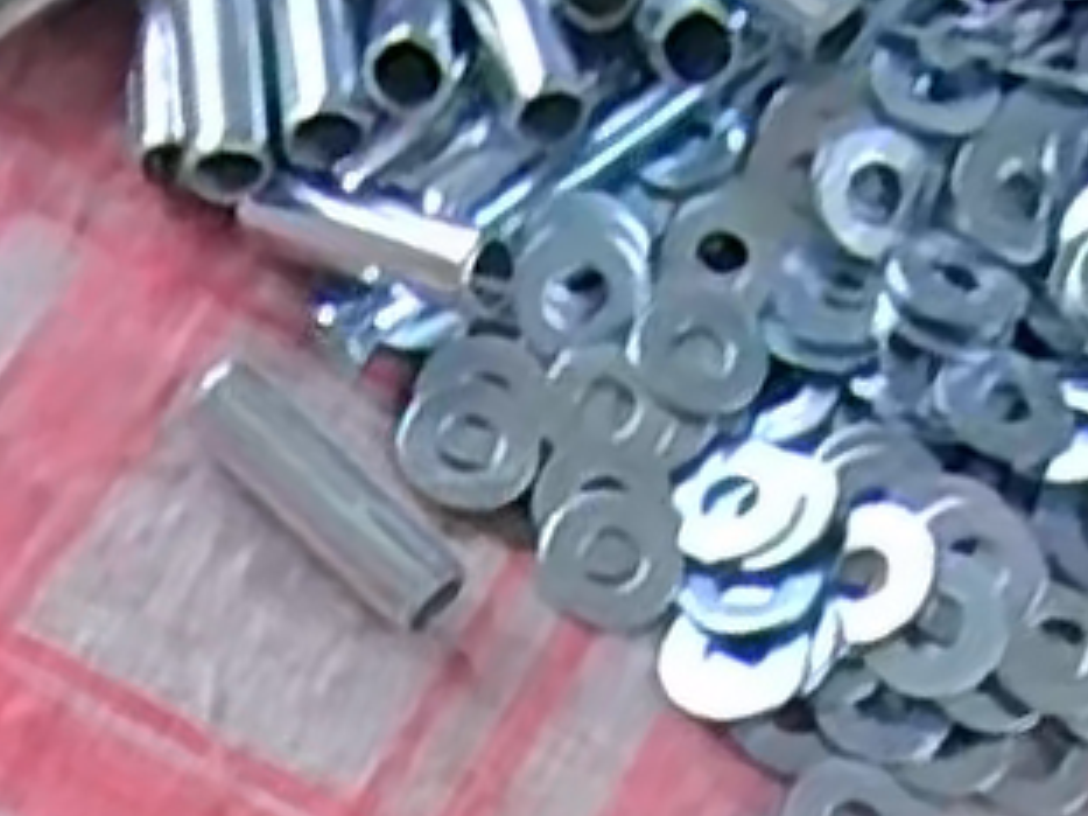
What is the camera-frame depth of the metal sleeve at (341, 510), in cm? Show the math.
Edge pixels: (197, 380), (447, 606)
Physical span parallel to the image plane ≈ 4.4 cm
Span in the image = √((447 - 197)² + (606 - 380)²) = 337 px
Focal length ≈ 2310 px
Depth = focal length · physical span / span in the image = 2310 · 4.4 / 337 = 30.2 cm
